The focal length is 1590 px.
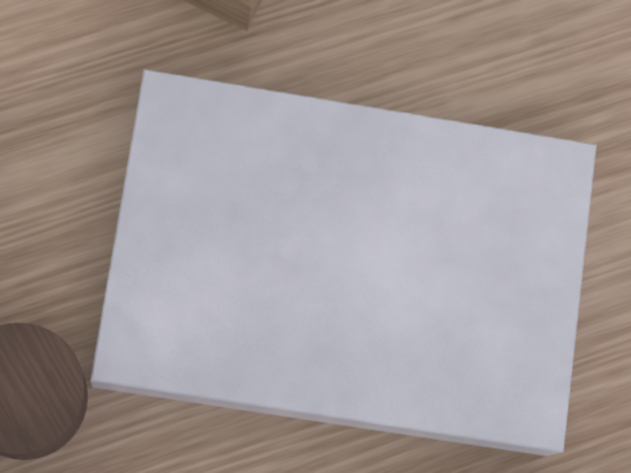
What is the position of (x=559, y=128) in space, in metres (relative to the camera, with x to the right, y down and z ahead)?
(0.117, -0.052, 0.763)

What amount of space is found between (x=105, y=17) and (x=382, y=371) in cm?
21.3

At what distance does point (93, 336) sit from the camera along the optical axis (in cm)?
72.1

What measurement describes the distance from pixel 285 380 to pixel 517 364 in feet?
0.34

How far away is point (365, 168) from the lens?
0.72m

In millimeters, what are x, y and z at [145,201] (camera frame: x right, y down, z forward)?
(-75, -15, 704)

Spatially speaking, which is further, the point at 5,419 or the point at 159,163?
the point at 159,163

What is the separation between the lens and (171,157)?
0.71m

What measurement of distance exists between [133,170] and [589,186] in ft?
0.68

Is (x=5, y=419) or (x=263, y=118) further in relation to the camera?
(x=263, y=118)

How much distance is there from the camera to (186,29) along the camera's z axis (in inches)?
29.67

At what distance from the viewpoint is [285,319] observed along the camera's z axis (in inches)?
27.57

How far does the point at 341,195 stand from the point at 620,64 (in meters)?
0.16

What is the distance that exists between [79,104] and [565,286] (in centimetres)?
23.9

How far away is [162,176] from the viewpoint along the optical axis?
707 mm

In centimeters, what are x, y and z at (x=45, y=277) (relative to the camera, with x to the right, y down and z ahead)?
(-12.3, 1.9, 72.4)

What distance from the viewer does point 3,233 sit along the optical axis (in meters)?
0.73

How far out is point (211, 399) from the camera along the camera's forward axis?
0.69 m

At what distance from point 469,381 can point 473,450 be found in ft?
0.14

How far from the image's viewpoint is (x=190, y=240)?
0.70 meters
